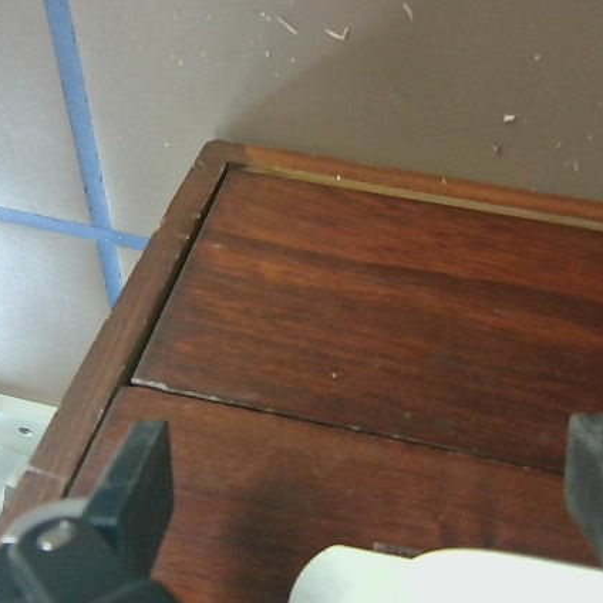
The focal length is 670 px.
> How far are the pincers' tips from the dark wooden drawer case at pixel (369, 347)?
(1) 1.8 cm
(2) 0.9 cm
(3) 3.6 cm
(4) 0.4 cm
(3)
